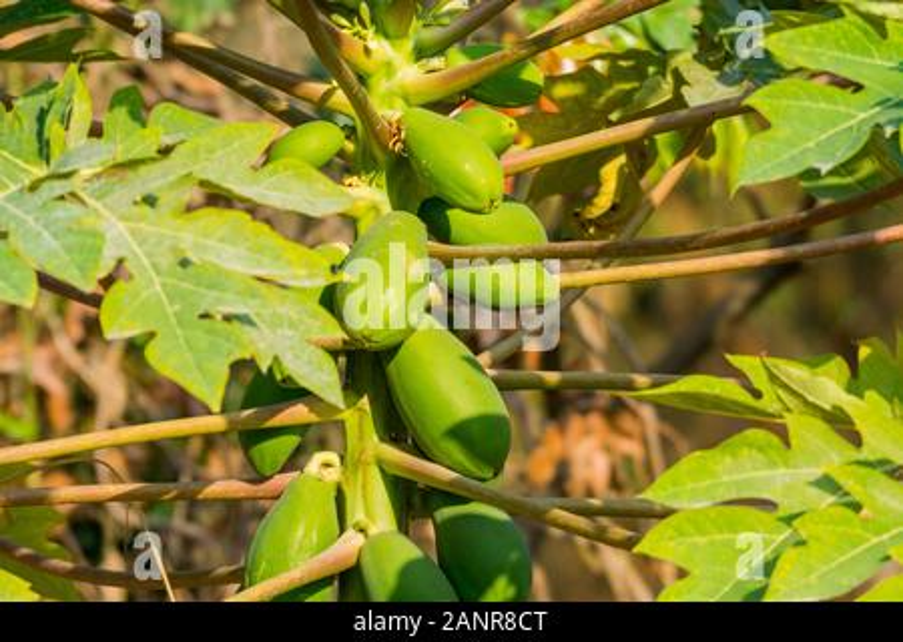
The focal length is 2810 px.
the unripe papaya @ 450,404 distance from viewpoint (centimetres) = 296
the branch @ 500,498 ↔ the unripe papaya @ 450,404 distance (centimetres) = 11
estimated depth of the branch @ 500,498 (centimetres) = 296
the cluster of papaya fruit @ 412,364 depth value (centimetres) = 300
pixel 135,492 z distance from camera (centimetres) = 306
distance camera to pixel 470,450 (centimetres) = 297
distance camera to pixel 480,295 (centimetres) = 311
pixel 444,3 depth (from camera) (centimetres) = 332
